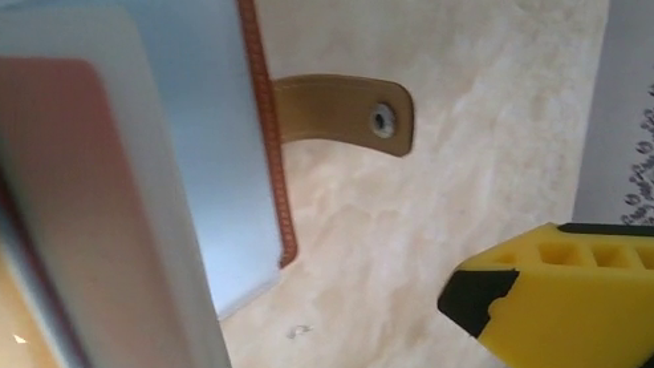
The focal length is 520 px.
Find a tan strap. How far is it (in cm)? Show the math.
Pixel: (364, 112)
Endpoints: (339, 142), (348, 76)
Span in the image = √((348 − 339)² + (142 − 76)²) = 67 px
Actual span ≈ 2.0 cm
Distance = focal length × actual span ÷ span in the image = 520 × 2.0 ÷ 67 = 15.5 cm
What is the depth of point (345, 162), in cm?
20.9
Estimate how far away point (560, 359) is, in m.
0.14
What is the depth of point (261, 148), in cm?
16.2
